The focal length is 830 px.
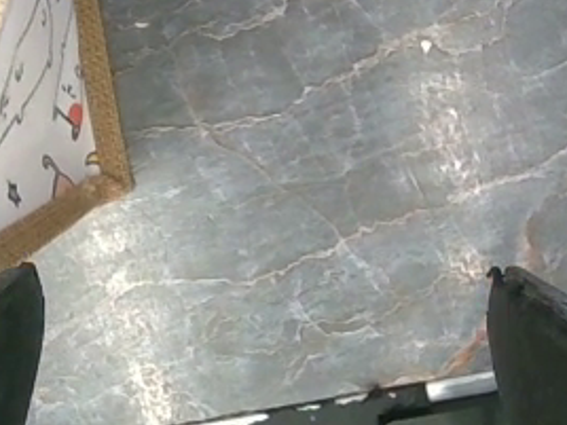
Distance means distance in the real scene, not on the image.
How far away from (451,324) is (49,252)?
18.9 centimetres

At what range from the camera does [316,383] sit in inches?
15.42

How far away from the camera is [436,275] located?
14.79 inches

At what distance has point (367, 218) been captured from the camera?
1.220ft

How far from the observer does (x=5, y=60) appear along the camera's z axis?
0.248 m

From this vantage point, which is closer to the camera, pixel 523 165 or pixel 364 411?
pixel 523 165

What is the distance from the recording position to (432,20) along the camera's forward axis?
0.350 metres

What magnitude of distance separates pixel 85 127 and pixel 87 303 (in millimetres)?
86

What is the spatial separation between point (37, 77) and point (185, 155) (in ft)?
0.306

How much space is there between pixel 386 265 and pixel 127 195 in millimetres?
122

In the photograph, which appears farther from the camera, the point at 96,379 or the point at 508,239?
the point at 96,379

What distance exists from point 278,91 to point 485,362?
0.157 m

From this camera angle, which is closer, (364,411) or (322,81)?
(322,81)

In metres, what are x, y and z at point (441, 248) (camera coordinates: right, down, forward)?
(0.071, 0.016, 0.373)

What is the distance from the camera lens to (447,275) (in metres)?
0.375

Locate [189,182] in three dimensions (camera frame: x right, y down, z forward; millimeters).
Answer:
(-42, -13, 373)

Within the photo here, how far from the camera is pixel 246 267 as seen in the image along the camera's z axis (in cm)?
38.1

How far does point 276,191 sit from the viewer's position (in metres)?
0.372

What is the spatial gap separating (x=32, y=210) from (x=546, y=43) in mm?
220

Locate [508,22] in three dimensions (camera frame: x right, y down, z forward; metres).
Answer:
(0.095, -0.080, 0.348)

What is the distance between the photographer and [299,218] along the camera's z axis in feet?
1.227
